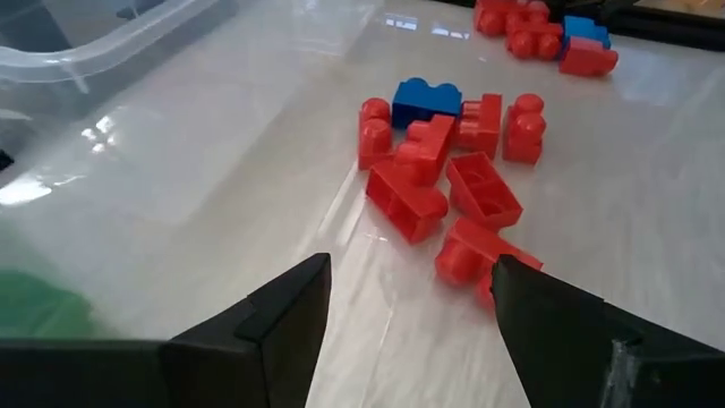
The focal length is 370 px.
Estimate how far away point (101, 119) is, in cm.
37.3
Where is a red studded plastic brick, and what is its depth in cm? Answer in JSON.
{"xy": [482, 196], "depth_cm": 27.3}
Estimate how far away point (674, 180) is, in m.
0.338
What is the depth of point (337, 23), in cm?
52.5
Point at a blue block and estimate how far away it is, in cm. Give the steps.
Position in the image: (421, 101)
Opposite edges: (393, 103), (460, 103)
Apparent span = 460 - 393 = 67 px
Real span ≈ 6.4 cm
Depth = focal length * real span / apparent span = 370 * 6.4 / 67 = 35.3 cm
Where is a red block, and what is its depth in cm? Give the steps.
Position in the image: (414, 205)
Opposite edges: (374, 166), (436, 227)
Apparent span = sqrt((436 - 374)^2 + (227 - 166)^2) = 87 px
Real span ≈ 6.7 cm
Depth = focal length * real span / apparent span = 370 * 6.7 / 87 = 28.5 cm
